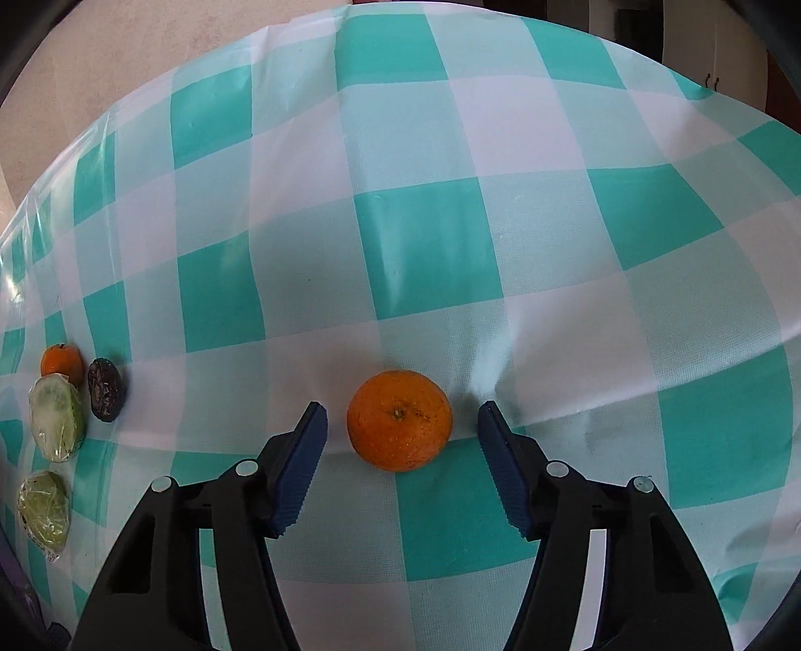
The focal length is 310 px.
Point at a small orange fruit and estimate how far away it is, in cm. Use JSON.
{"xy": [399, 414], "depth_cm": 9.7}
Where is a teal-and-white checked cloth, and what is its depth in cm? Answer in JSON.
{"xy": [507, 209], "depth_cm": 12.3}
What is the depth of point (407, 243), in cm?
12.9
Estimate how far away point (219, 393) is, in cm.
13.4
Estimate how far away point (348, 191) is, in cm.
12.4
